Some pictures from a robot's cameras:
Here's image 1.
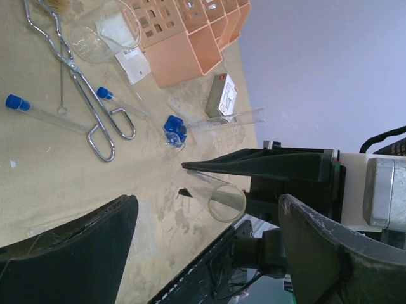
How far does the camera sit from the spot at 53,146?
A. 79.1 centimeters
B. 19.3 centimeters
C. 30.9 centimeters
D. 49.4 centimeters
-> C
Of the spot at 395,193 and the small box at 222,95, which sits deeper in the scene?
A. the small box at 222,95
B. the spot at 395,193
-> A
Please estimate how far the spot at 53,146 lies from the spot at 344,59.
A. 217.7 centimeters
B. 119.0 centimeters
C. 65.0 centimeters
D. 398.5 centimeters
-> C
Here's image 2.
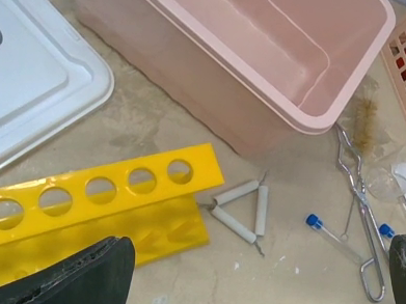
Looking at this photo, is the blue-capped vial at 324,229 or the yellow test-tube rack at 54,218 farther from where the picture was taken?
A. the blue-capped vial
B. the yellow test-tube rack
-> A
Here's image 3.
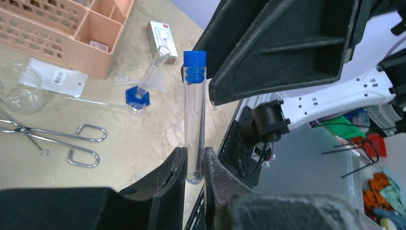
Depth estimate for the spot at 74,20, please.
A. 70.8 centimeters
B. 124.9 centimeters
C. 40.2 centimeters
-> C
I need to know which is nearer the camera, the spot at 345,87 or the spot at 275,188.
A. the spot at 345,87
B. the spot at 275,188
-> A
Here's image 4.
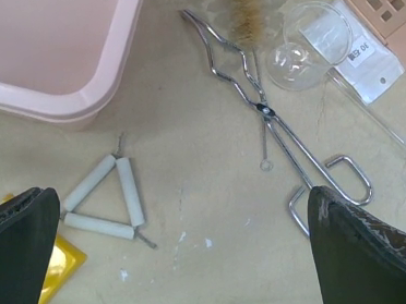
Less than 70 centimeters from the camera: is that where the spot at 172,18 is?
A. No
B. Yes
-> B
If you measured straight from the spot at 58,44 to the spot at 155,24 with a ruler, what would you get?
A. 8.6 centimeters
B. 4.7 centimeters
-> A
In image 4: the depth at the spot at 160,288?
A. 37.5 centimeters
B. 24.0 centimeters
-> A
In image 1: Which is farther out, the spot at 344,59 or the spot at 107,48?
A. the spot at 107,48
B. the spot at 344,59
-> B
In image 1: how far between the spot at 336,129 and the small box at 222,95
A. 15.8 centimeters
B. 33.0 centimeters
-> B
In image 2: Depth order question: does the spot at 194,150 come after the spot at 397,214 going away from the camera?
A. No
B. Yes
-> A
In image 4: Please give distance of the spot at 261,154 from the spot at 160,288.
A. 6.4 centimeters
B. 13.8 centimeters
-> B
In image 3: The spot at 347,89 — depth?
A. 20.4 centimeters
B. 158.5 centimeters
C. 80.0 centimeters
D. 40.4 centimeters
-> D
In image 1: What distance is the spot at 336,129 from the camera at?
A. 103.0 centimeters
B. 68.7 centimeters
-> B
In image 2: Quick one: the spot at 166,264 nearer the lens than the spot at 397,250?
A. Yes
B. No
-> B
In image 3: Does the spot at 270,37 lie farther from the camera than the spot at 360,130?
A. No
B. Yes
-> A
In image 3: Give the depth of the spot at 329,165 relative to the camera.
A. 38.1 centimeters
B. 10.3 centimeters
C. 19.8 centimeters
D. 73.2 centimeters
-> D
